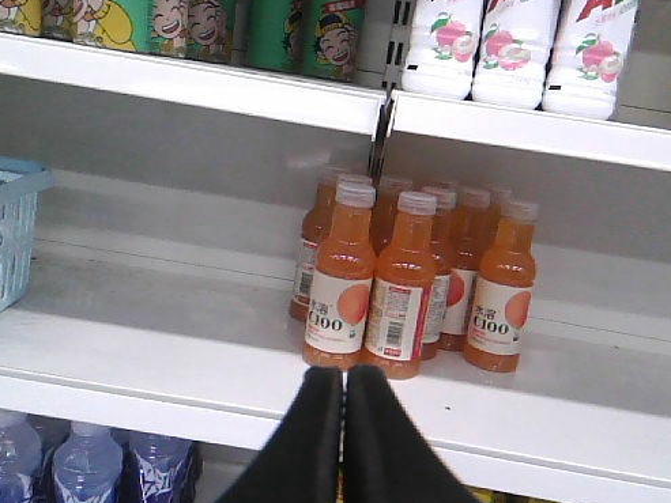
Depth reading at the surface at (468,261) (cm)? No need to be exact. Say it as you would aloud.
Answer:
seventy-nine centimetres
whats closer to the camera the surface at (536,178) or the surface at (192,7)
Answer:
the surface at (192,7)
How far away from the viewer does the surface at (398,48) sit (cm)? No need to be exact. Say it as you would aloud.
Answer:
eighty-four centimetres
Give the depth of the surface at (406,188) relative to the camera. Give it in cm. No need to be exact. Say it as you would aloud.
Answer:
seventy-eight centimetres
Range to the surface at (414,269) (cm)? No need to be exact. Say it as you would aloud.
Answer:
sixty-nine centimetres
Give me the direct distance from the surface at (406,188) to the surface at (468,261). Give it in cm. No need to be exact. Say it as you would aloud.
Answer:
eleven centimetres
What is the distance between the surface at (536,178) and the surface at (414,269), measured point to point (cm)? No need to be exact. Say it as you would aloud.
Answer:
twenty-nine centimetres
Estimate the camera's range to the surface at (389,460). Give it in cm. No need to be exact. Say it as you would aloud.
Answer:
nine centimetres
